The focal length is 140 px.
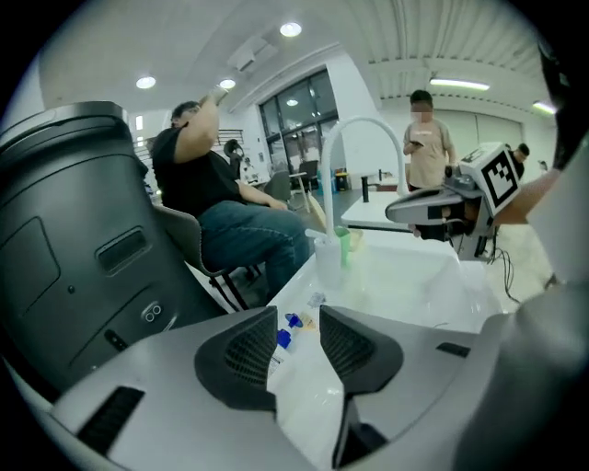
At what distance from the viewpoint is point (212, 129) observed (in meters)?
0.392

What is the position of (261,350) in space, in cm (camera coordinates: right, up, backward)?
(-2.7, -8.8, -8.9)

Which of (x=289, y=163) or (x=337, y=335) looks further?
(x=289, y=163)

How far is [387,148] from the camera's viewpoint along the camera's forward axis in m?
3.049

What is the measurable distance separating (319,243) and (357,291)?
0.136 m

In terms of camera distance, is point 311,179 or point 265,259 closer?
point 265,259

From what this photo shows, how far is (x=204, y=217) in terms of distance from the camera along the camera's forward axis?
0.491 metres

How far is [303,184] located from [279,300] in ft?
8.667

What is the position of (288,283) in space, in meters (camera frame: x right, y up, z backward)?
(-0.018, -0.105, -0.308)

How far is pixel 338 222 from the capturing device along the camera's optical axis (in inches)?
82.62

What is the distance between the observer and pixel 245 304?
70.0cm

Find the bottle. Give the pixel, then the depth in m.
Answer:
(283, 336), 0.203 m

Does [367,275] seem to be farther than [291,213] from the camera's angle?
No

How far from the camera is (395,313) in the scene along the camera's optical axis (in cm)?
20.9

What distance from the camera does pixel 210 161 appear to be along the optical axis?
56.0 centimetres

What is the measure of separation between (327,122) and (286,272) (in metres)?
5.393

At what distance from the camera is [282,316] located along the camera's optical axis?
0.256m

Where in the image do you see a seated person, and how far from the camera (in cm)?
[213, 199], 54.1 cm

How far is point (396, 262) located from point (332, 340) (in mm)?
327

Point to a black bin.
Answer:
(74,240)
